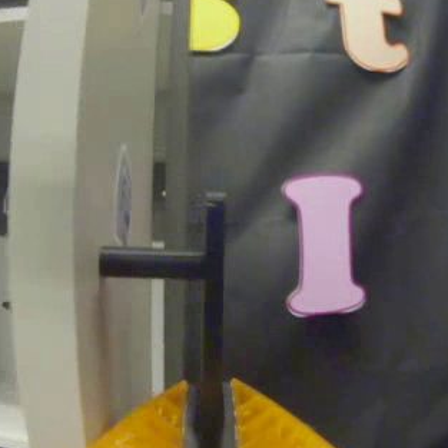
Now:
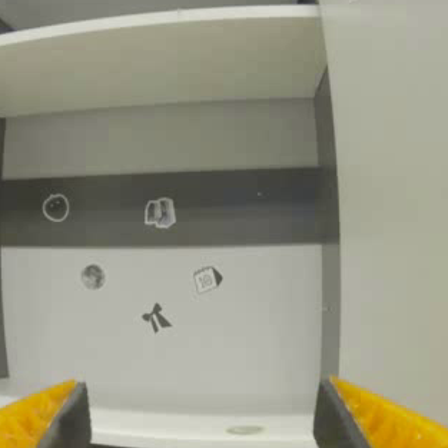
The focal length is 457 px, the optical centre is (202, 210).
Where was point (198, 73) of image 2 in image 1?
hidden
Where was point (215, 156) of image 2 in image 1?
hidden
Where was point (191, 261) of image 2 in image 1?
hidden
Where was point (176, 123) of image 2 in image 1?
hidden
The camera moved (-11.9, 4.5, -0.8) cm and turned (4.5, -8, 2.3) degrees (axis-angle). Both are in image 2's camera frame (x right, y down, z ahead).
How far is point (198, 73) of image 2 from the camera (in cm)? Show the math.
Match in image 1: hidden, so can't triangulate
Estimated depth ≈ 52.0 cm
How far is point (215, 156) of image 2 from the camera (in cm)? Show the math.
Match in image 1: hidden, so can't triangulate
Estimated depth ≈ 66.7 cm
